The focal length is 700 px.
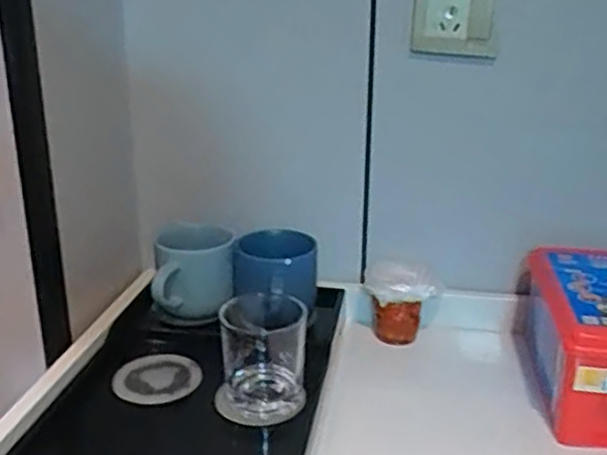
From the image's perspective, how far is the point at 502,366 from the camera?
28.77 inches

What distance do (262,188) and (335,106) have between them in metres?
0.179

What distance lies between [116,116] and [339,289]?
31.4 cm

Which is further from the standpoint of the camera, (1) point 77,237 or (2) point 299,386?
(1) point 77,237

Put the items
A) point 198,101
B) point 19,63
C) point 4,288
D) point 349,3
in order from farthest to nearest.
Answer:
1. point 198,101
2. point 349,3
3. point 4,288
4. point 19,63

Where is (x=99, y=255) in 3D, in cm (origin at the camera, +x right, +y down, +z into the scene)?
(-22.7, 3.1, 79.1)

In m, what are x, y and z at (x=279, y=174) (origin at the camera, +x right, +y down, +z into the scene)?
(-0.031, -0.070, 0.921)

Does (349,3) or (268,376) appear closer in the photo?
(268,376)

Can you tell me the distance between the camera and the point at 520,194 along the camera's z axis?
89.3 centimetres

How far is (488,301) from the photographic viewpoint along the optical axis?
77.2 centimetres

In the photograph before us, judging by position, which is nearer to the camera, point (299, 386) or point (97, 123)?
point (299, 386)

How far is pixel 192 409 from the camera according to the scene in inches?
27.37

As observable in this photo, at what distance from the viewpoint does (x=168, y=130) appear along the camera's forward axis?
98.6 centimetres

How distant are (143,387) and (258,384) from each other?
0.346ft

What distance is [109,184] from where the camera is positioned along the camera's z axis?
793 millimetres

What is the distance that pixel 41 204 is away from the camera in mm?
622

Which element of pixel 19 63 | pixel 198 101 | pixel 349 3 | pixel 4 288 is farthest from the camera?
pixel 198 101

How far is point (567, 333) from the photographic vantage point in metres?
0.551

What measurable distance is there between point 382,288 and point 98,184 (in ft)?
1.121

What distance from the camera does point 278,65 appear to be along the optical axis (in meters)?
0.881

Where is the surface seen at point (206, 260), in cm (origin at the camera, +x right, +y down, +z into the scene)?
(-9.5, 3.2, 68.7)

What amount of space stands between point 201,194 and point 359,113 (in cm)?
30.1

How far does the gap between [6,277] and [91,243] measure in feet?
0.509
